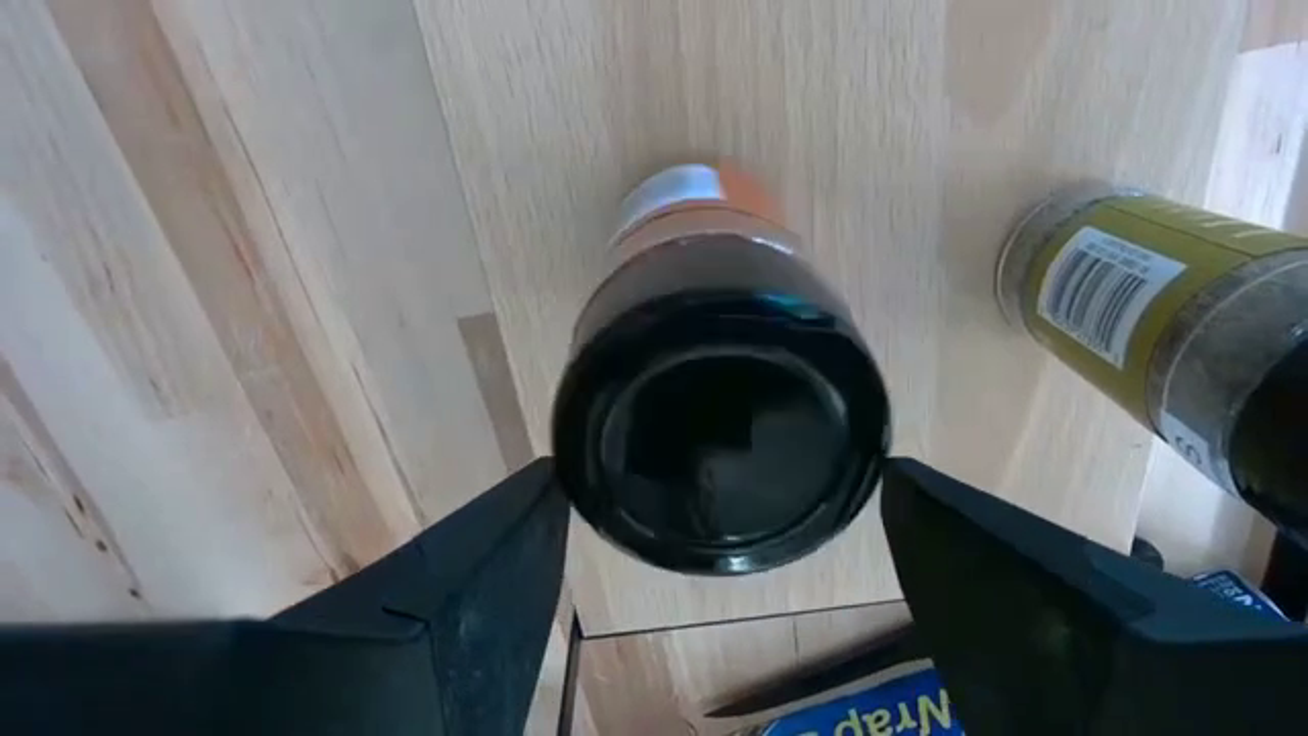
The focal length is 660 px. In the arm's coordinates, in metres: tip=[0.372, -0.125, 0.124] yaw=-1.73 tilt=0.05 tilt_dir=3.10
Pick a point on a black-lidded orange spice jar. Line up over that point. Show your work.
Black-lidded orange spice jar: pixel (720, 411)
Spot straight below the gripper: (730, 483)
Error right in the picture ≈ -0.003 m
Error up in the picture ≈ 0.018 m
Picture right, in the arm's axes = (cos(yaw), sin(yaw)) = (cos(-1.73), sin(-1.73)) = (-0.159, -0.987)
Picture up, in the arm's axes = (-sin(yaw), cos(yaw)) = (0.987, -0.159)
Move = error right × picture right + error up × picture up = -0.003 × (-0.159, -0.987) + 0.018 × (0.987, -0.159) = (0.018, 0.000) m
Target = tip + move = (0.372, -0.125) + (0.018, 0.000) = (0.390, -0.125) m
Length of the move = √(0.018² + 0.000²) = 0.018 m
Lined up to begin with (within 0.02 m)? 0.018 < 0.02, so yes
